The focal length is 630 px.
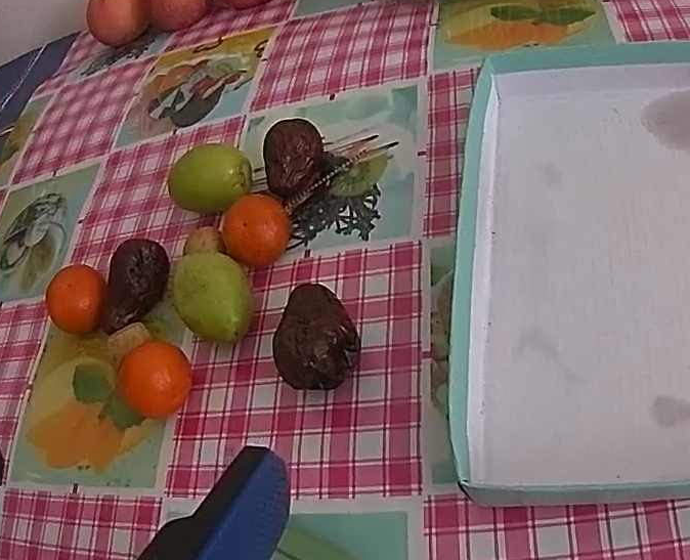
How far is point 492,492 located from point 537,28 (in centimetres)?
29.5

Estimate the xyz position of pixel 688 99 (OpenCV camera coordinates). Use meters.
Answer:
(0.180, -0.100, 0.292)

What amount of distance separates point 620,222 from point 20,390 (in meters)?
0.351

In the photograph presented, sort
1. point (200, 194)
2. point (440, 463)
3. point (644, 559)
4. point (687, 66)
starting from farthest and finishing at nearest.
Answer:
point (200, 194)
point (687, 66)
point (440, 463)
point (644, 559)

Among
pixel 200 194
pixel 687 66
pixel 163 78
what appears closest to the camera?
pixel 687 66

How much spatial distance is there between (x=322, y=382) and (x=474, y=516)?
0.265ft

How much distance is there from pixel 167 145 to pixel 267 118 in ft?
0.268

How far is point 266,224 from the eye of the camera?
313 mm

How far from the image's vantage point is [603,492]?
19.0 centimetres

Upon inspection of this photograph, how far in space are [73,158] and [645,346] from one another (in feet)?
1.426

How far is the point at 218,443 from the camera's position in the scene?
0.278m

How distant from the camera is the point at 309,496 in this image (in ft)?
0.817

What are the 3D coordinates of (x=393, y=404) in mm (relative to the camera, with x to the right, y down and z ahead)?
(19, 52, 259)

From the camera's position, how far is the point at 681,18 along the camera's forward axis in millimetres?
327

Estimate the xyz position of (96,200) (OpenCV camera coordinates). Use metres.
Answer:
(-0.181, -0.055, 0.424)

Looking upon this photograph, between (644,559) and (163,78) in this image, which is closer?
(644,559)

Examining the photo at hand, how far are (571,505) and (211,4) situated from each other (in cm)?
52.0

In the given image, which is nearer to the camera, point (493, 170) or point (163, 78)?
point (493, 170)

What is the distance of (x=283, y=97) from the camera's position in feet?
1.328

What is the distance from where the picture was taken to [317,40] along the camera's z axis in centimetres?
43.4

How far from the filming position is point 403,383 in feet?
0.864

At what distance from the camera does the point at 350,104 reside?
0.379 metres

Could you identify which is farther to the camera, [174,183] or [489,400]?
[174,183]
